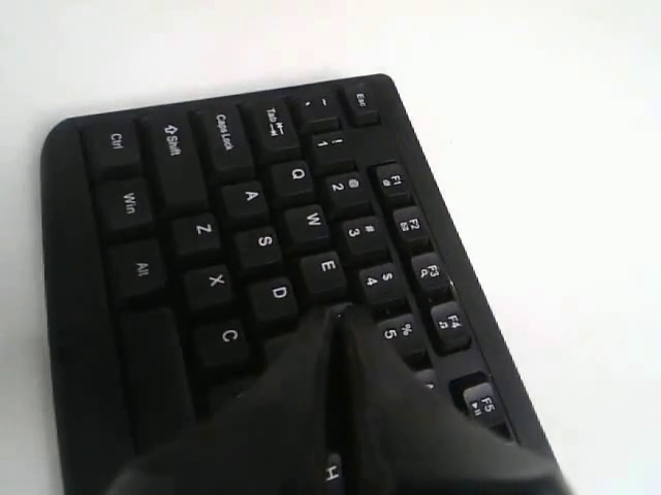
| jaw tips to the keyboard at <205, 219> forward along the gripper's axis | 6.4 cm. |
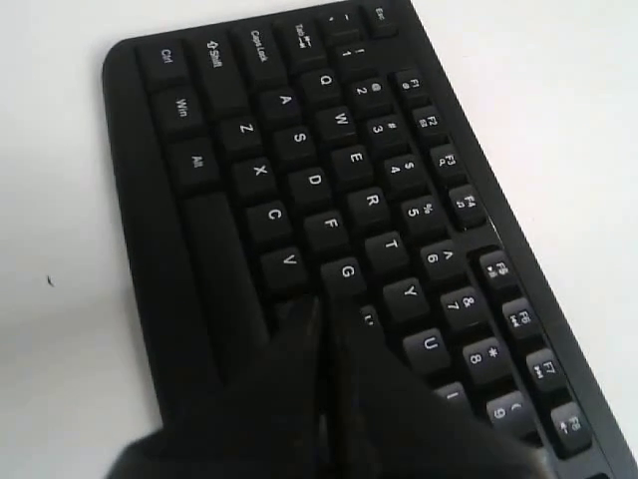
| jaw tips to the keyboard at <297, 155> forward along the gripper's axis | 8.5 cm. |
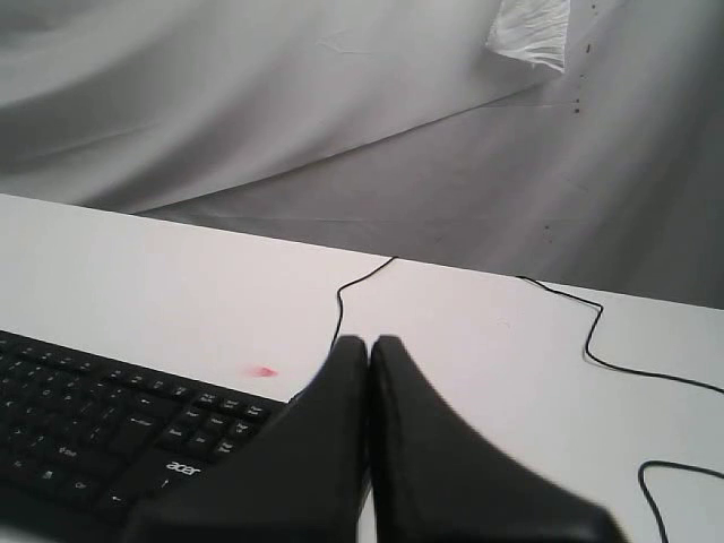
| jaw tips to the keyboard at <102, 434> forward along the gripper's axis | 20.7 cm. |
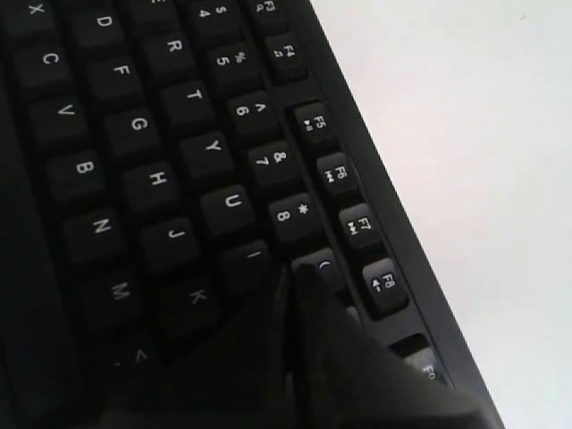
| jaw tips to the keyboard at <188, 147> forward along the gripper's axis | 3.4 cm. |
